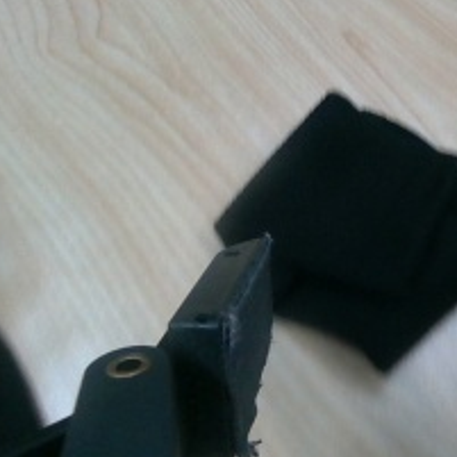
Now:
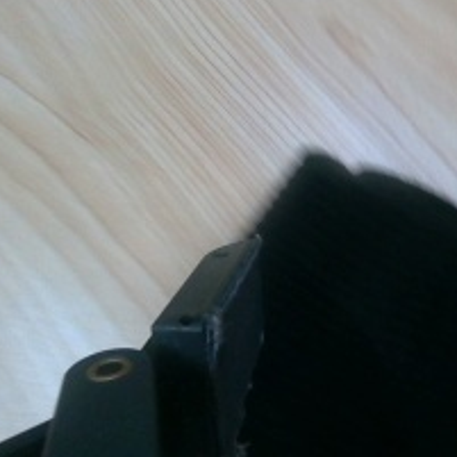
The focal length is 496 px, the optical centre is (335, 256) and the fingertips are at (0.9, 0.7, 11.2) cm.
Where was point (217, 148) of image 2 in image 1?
[265, 100]
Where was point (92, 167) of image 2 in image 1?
[181, 108]
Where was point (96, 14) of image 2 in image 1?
[185, 15]
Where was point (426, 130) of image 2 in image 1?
[408, 101]
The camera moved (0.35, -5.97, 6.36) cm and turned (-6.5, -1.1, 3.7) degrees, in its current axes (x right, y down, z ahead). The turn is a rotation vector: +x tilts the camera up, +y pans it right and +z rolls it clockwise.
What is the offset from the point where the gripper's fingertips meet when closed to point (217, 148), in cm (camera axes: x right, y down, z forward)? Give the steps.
Match in image 1: (265, 100)
Lens distortion: small
With the camera's turn undone = (265, 100) rotated by (6.5, 1.1, -3.7) degrees = (260, 41)
Shift in y = 41 - 148 = -107 px
Pixels from centre = 41 - 256 = -215 px
Depth = (focal length * move down - pixels from centre * move ahead) / shift = (496 * (-5.97) - (-215) * 6.36) / (-107) = (-2961.12 - (-1367.4)) / (-107) = -1593.72 / (-107) = 14.9 cm
Right of the camera = (x - centre x) * depth / focal length = (217 - 335) * 14.9 / 496 = -3.5 cm
Down from the camera = (y - centre y) * depth / focal length = (148 - 256) * 14.9 / 496 = -3.2 cm
From the fingertips = (right, down, depth) - fingertips = (-3.5, -3.2, 14.9) - (0.9, 0.7, 11.2) = (-4.4, -3.9, 3.7) cm
Between the fingers? no
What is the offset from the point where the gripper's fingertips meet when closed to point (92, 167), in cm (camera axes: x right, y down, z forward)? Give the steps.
Match in image 1: (181, 108)
Lens distortion: small
With the camera's turn undone = (181, 108) rotated by (6.5, 1.1, -3.7) degrees = (174, 56)
Shift in y = 56 - 167 = -111 px
Pixels from centre = 56 - 256 = -200 px
Depth = (focal length * move down - pixels from centre * move ahead) / shift = (496 * (-5.97) - (-200) * 6.36) / (-111) = (-2961.12 - (-1272)) / (-111) = -1689.12 / (-111) = 15.2 cm
Right of the camera = (x - centre x) * depth / focal length = (92 - 335) * 15.2 / 496 = -7.4 cm
Down from the camera = (y - centre y) * depth / focal length = (167 - 256) * 15.2 / 496 = -2.7 cm
From the fingertips = (right, down, depth) - fingertips = (-7.4, -2.7, 15.2) - (0.9, 0.7, 11.2) = (-8.3, -3.4, 4.0) cm
Between the fingers? no
